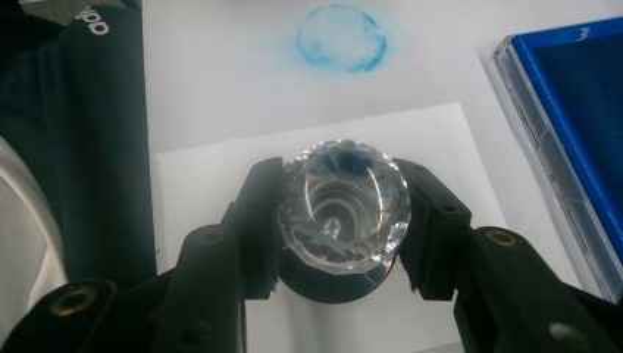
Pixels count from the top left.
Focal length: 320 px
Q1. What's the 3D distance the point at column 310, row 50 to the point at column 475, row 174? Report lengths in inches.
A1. 4.1 inches

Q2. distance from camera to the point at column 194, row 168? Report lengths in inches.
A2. 5.9 inches

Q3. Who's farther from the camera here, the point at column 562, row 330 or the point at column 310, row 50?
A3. The point at column 310, row 50

